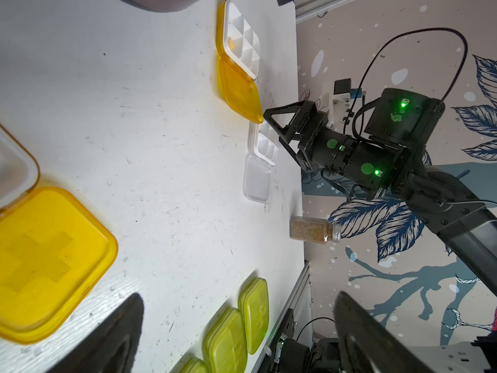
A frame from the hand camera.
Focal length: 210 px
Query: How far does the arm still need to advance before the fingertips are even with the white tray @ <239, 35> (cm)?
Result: about 29.3 cm
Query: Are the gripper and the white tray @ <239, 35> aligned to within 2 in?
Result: nope
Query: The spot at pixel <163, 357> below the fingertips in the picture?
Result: yep
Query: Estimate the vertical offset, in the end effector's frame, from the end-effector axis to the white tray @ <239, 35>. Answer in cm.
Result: 12.8 cm up
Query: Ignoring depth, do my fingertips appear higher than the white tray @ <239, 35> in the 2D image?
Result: nope
